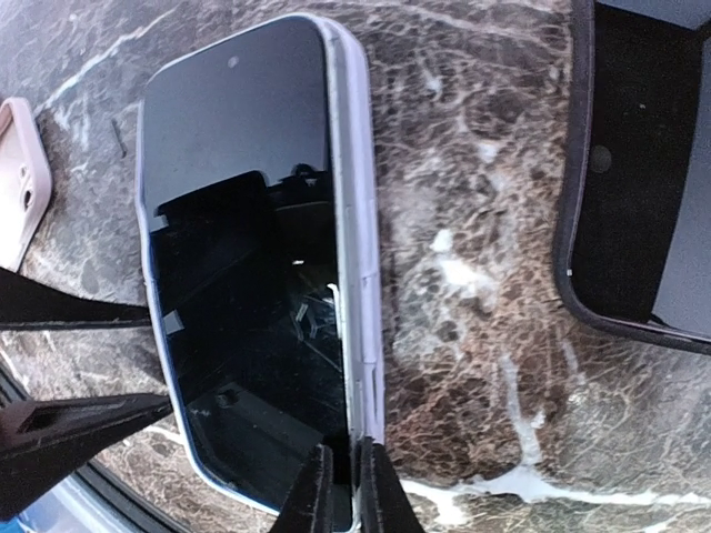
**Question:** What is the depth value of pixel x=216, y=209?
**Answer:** Roughly 9.3 cm from the viewpoint.

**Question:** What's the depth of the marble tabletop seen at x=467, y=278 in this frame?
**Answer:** 8.9 cm, roughly.

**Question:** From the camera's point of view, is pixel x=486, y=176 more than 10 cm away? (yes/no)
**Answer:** No.

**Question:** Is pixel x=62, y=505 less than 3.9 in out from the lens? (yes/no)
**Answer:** No.

